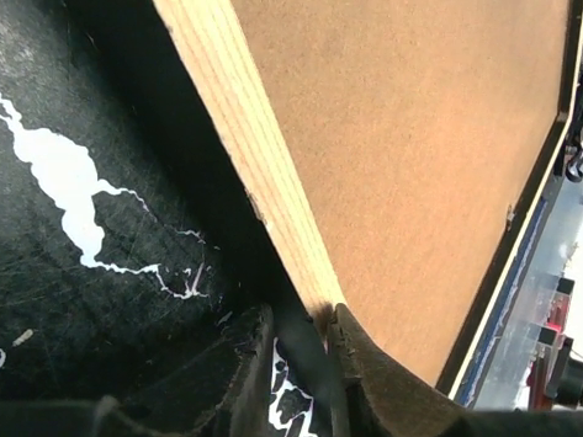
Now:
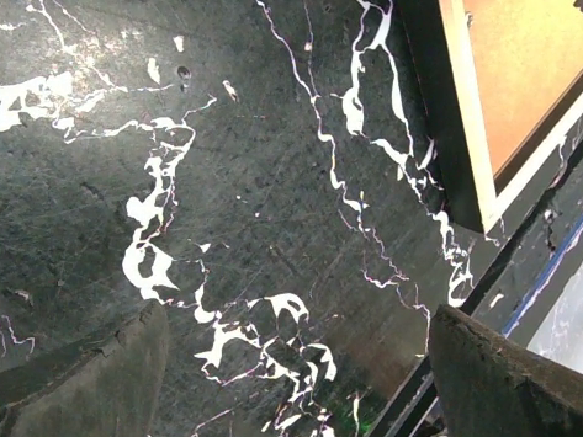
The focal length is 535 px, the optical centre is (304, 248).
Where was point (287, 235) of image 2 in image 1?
out of view
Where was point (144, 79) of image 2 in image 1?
out of view
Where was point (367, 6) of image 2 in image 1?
[291, 421]
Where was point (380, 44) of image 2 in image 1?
[304, 436]
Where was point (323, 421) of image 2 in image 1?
out of view
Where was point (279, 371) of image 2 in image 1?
out of view
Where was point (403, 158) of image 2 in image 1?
out of view
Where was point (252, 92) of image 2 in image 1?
out of view
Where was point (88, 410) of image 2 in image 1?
on the gripper
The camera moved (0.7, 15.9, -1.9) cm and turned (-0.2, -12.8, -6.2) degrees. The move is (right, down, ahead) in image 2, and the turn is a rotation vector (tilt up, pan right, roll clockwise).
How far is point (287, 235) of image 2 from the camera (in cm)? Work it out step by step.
Match in image 1: out of view, so can't triangulate
Depth by eye ~ 22.3 cm
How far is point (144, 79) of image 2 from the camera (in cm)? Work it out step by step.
Match in image 1: out of view, so can't triangulate
Depth by eye ~ 15.9 cm
